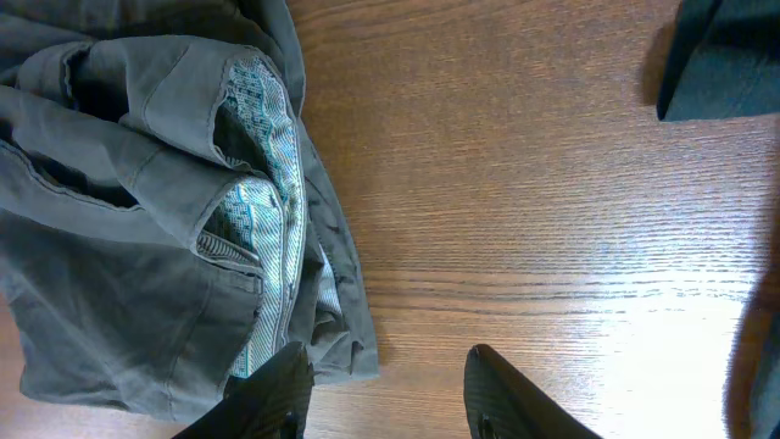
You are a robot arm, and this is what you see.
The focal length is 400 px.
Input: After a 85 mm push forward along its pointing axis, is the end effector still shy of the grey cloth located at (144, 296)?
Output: yes
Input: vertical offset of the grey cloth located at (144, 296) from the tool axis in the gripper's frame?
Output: 74 mm down
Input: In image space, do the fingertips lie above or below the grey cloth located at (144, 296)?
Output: below
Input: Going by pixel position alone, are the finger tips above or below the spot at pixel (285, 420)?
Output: above
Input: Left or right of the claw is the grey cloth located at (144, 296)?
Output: left
